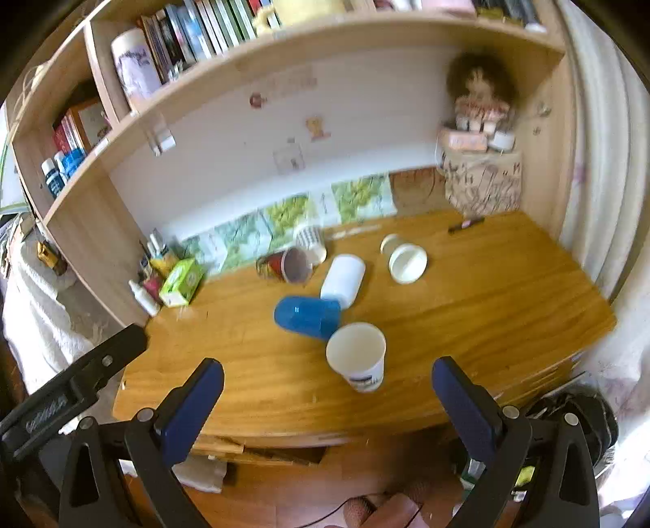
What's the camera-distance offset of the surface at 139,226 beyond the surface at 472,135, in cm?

about 21.3 cm

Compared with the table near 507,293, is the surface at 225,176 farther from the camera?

yes

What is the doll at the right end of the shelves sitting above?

The doll is above a light-coloured box or basket with a dark printed pattern.

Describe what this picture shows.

A robot gripper faces a wooden desk with several cups on it, beneath curved shelves holding books and a doll.

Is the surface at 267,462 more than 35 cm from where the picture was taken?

yes

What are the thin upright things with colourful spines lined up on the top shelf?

They are books.

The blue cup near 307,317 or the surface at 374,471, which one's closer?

the blue cup near 307,317

